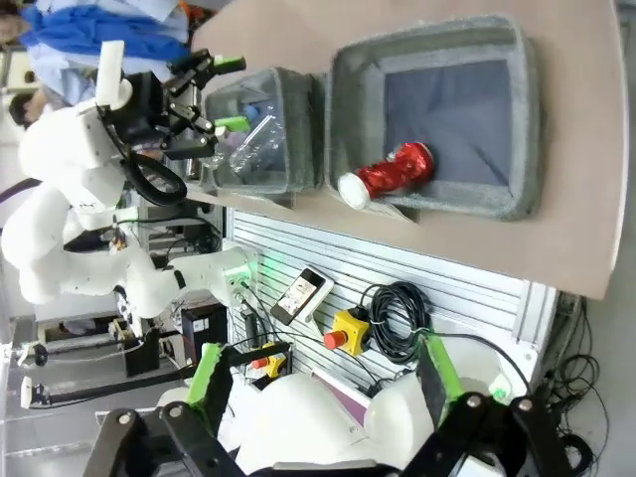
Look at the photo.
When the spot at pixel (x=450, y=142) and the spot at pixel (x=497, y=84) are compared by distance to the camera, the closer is the spot at pixel (x=497, y=84).
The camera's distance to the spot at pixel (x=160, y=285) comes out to 942 mm.
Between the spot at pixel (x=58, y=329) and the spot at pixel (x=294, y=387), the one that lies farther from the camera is the spot at pixel (x=58, y=329).
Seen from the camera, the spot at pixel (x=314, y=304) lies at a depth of 833 mm.
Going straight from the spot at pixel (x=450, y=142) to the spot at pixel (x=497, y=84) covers 102 mm.
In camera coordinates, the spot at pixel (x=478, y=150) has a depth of 414 mm.
